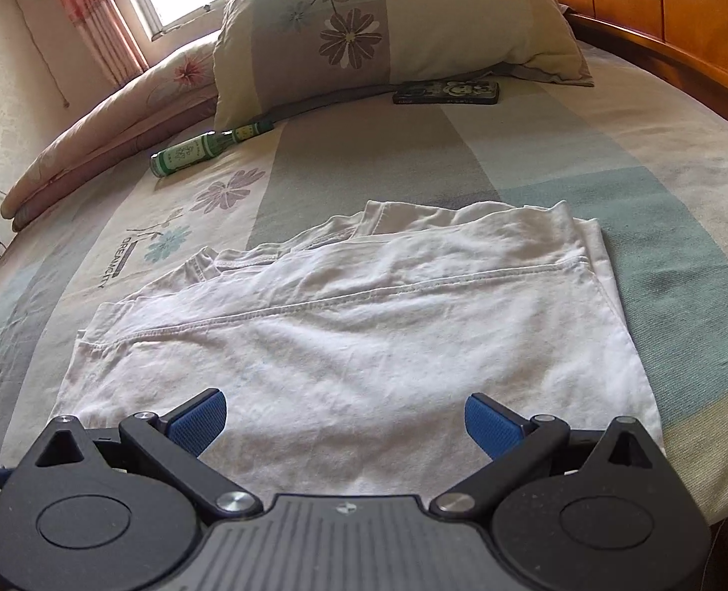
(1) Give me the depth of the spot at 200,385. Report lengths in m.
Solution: 0.234
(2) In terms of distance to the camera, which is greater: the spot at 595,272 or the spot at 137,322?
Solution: spot at 137,322
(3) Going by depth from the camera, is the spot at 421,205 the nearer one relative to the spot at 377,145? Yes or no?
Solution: Yes.
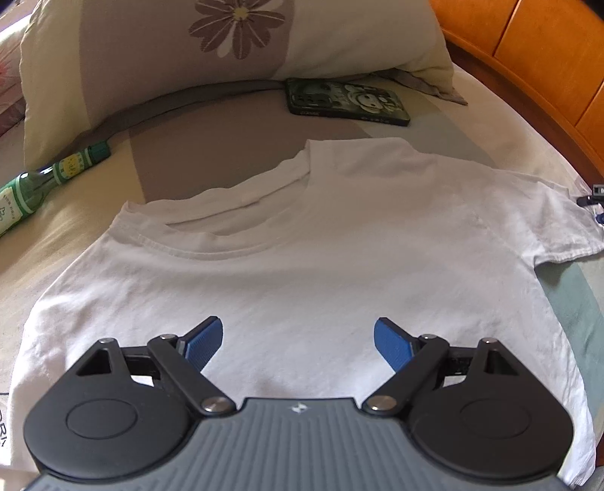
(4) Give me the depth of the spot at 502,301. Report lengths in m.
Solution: 0.202
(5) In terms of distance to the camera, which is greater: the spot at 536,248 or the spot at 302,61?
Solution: spot at 302,61
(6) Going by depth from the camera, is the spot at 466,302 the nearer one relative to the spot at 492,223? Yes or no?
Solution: Yes.
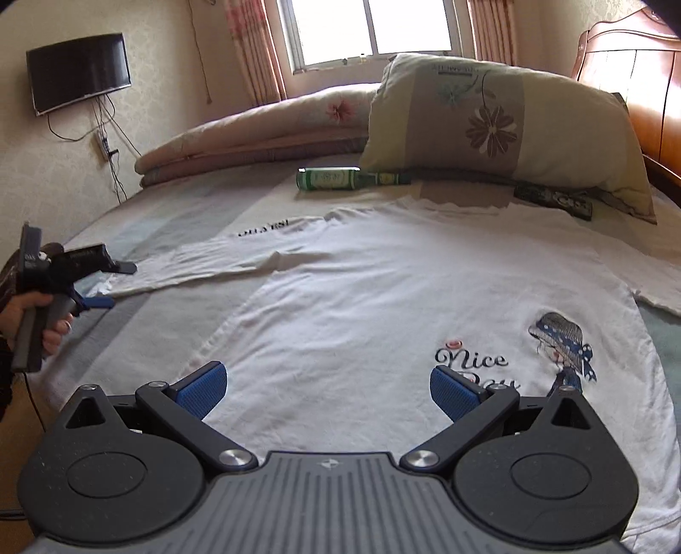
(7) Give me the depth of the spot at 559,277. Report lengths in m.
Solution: 0.293
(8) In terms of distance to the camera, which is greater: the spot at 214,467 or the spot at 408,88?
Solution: spot at 408,88
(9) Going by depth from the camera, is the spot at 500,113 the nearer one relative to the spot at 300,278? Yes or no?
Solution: No.
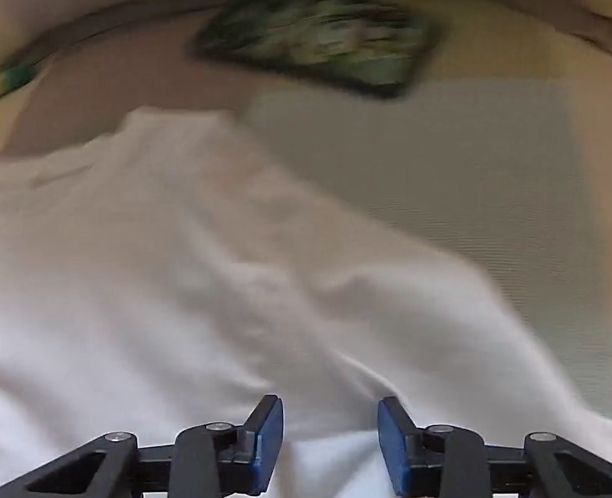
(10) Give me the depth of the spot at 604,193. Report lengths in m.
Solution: 0.177
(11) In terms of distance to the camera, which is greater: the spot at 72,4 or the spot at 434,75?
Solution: spot at 72,4
